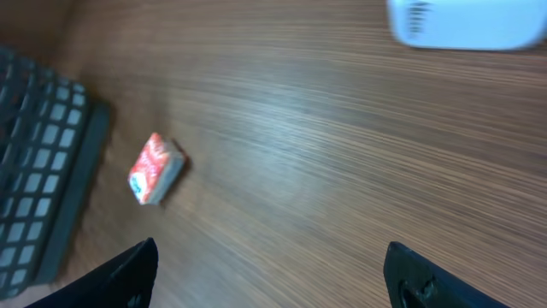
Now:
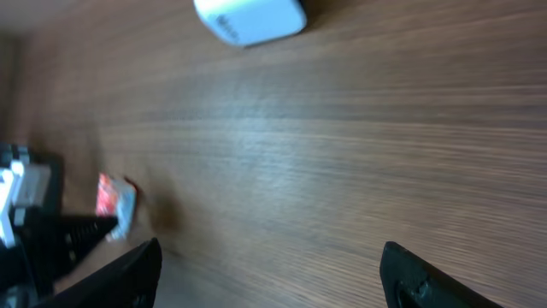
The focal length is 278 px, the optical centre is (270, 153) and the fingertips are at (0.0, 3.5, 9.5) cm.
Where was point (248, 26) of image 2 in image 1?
[442, 26]
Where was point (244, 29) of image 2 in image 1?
[433, 28]
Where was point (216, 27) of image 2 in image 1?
[400, 15]
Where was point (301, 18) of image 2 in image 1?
[535, 33]
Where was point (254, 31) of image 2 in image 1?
[444, 34]
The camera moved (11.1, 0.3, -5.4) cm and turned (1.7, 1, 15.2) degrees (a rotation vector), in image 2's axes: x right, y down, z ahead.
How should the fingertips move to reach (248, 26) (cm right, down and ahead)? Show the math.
Match in image 1: (442, 26)
Lens distortion: small
With the camera's turn undone = (442, 26) rotated by (-1.7, -1, -15.2) degrees = (396, -2)
Disparity in x = 396 − 248 = 148 px
Pixels from centre = 396 − 270 = 126 px
Depth = (focal length × move right − pixels from centre × move ahead) ÷ disparity = (278 × 11.1 − 126 × (-5.4)) ÷ 148 = (3085.8 − (-680.4)) ÷ 148 = 3766.2 ÷ 148 = 25.4 cm
Right of the camera = (x − centre x) × depth ÷ focal length = (248 − 270) × 25.4 ÷ 278 = -2.0 cm
Down from the camera = (y − centre y) × depth ÷ focal length = (26 − 153) × 25.4 ÷ 278 = -11.6 cm
From the fingertips = (right, down, depth) − fingertips = (-2.0, -11.6, 25.4) − (0.0, 3.5, 9.5) = (-2.0, -15.1, 15.9) cm
If I closed now, would that point be between the fingertips? no
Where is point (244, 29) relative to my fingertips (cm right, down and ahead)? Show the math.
Match in image 1: (433, 28)
Lens distortion: small
With the camera's turn undone = (433, 28) rotated by (-1.7, -1, -15.2) degrees = (388, 2)
Disparity in x = 388 − 244 = 144 px
Pixels from centre = 388 − 270 = 118 px
Depth = (focal length × move right − pixels from centre × move ahead) ÷ disparity = (278 × 11.1 − 118 × (-5.4)) ÷ 144 = (3085.8 − (-637.2)) ÷ 144 = 3723 ÷ 144 = 25.9 cm
Right of the camera = (x − centre x) × depth ÷ focal length = (244 − 270) × 25.9 ÷ 278 = -2.4 cm
Down from the camera = (y − centre y) × depth ÷ focal length = (29 − 153) × 25.9 ÷ 278 = -11.6 cm
From the fingertips = (right, down, depth) − fingertips = (-2.4, -11.6, 25.9) − (0.0, 3.5, 9.5) = (-2.4, -15.1, 16.4) cm
If I closed now, would that point be between the fingertips? no
